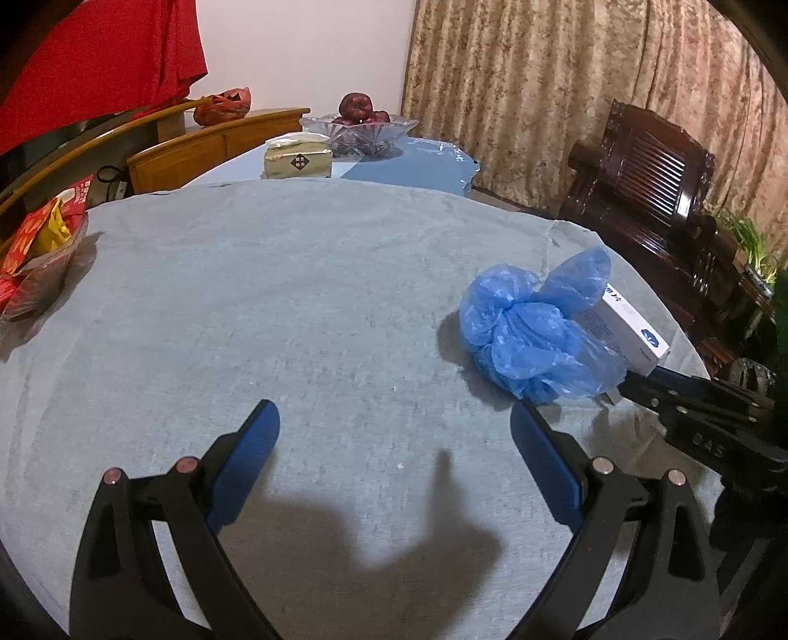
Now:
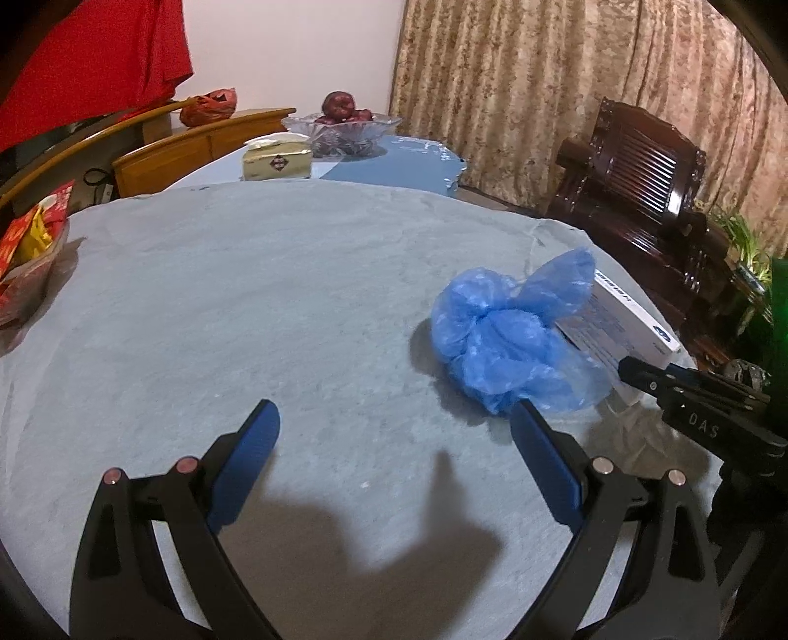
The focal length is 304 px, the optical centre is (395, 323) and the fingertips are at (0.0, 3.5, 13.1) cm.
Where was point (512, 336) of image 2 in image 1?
[536, 326]
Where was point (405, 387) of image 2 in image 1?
[435, 375]
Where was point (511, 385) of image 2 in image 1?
[536, 371]
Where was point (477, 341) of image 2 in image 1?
[504, 331]
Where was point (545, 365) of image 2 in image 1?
[565, 353]
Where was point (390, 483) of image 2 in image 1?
[424, 464]
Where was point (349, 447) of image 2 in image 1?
[384, 430]
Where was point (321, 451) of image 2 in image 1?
[358, 435]
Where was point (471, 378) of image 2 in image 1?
[498, 365]
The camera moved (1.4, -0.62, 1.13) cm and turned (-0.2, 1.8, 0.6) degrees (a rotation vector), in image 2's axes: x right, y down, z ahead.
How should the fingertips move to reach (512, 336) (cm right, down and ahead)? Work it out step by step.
Same point in image 1: (536, 326)
Lens distortion: too large to triangulate
Depth ≈ 15.2 cm
Right of the camera ≈ 6.1 cm
Down from the camera ≈ 0.7 cm
Offset = (right, down, depth) - fingertips = (6.1, 0.7, 15.2) - (0.0, 3.5, 13.1) = (6.1, -2.8, 2.1) cm
Is that point where the fingertips would close? no
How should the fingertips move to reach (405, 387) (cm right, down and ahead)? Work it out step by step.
Same point in image 1: (435, 375)
Lens distortion: small
Without the rotation = (435, 375) rotated by (0.2, -1.8, -0.6) degrees = (426, 373)
Shift in x = 426 - 405 = 21 px
Pixels from centre = 426 - 395 = 31 px
Depth = (focal length * move right - pixels from centre * move ahead) / shift = (304 * 1.4 - 31 * 1.13) / 21 = (425.6 - 35.03) / 21 = 390.57 / 21 = 18.6 cm
Right of the camera = (x - centre x) * depth / focal length = (405 - 395) * 18.6 / 304 = 0.6 cm
Down from the camera = (y - centre y) * depth / focal length = (387 - 323) * 18.6 / 304 = 3.9 cm
Offset = (right, down, depth) - fingertips = (0.6, 3.9, 18.6) - (0.0, 3.5, 13.1) = (0.6, 0.4, 5.5) cm
Is that point where the fingertips would close? no
